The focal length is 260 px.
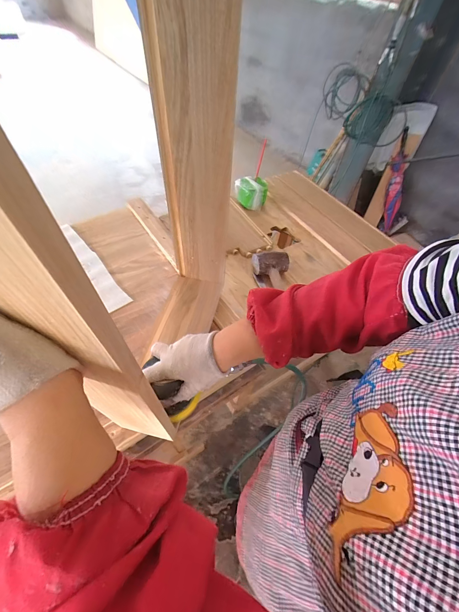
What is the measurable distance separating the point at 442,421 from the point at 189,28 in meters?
0.449

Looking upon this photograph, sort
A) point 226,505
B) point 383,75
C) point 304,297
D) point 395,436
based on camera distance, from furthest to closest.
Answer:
point 383,75
point 226,505
point 304,297
point 395,436

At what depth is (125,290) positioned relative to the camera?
2.193 feet

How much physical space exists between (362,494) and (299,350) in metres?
0.183

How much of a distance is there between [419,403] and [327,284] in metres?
0.186

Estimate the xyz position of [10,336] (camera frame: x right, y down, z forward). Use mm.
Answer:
(-119, 17, 142)

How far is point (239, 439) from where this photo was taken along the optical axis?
127.3 centimetres

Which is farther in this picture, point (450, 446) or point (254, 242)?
point (254, 242)

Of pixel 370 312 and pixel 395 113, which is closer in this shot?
pixel 370 312

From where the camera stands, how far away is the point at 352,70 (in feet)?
5.652

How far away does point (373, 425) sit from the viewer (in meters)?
0.220

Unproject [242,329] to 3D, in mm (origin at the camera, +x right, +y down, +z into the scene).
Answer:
(18, 34, 372)

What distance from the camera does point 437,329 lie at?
241 mm

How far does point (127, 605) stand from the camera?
4.81 inches

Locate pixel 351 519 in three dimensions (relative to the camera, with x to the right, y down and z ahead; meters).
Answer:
(0.085, 0.148, 0.182)

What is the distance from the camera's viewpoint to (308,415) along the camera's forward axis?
0.380 meters

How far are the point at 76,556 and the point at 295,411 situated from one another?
14.44 inches

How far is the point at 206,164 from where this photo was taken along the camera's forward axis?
43.0 centimetres

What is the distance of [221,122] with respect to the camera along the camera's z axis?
380mm

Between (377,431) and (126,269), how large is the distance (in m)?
0.671

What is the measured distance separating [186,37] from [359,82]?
226.3 centimetres

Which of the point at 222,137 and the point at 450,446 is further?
the point at 222,137

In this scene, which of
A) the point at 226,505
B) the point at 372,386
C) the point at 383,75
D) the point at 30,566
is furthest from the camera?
the point at 383,75
